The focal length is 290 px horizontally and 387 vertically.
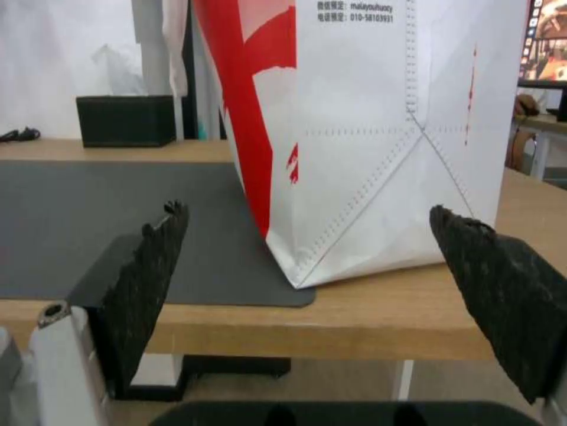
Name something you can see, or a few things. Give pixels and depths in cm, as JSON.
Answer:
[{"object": "black tissue box", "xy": [125, 121], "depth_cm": 72.7}, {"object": "takeout bag", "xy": [378, 135], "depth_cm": 21.1}]

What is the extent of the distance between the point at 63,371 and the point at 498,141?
290 millimetres

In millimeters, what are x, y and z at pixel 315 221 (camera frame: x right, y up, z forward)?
(23, -5, 218)

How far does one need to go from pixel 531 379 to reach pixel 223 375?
1260 millimetres

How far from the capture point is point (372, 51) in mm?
201

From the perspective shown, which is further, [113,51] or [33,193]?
[113,51]

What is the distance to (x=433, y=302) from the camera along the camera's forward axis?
211mm

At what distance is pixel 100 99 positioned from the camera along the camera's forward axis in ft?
2.347

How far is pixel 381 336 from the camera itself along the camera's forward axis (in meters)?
0.192

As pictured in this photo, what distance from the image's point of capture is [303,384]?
1.184 m

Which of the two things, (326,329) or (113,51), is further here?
(113,51)

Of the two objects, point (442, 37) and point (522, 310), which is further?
point (442, 37)

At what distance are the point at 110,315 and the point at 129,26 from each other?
0.890 m

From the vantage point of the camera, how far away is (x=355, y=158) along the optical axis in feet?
0.695

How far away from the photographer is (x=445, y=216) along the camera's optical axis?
11.5 cm

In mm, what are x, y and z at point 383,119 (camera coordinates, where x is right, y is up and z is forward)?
(72, 51, 209)

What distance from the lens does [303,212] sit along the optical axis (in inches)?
8.54
